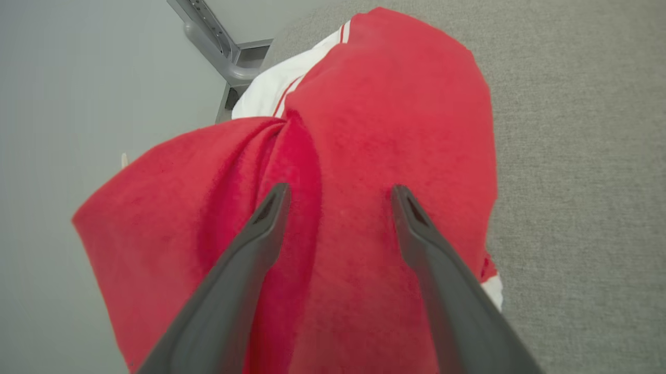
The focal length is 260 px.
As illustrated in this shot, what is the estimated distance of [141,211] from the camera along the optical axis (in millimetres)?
93

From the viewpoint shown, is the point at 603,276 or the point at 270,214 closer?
the point at 270,214

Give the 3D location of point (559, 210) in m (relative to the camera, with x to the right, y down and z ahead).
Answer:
(0.128, 0.017, 0.140)

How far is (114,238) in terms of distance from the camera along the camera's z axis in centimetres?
9.6

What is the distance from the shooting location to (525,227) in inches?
5.57

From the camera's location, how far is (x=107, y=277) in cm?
10.4

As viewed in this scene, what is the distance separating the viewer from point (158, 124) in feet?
1.582

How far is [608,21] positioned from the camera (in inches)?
7.00

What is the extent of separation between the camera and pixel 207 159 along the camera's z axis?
0.103m

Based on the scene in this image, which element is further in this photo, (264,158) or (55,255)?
(55,255)

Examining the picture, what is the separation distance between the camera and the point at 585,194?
13.9 centimetres

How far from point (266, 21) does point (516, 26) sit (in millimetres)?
641

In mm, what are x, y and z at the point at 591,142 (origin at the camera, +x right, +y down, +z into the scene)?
(158, -24, 148)

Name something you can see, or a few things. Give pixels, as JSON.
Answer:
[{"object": "garment", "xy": [364, 130]}]

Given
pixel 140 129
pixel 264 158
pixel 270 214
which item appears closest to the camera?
pixel 270 214

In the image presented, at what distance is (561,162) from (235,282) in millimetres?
186

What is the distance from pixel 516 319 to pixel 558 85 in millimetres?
154

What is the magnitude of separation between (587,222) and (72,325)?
0.581m
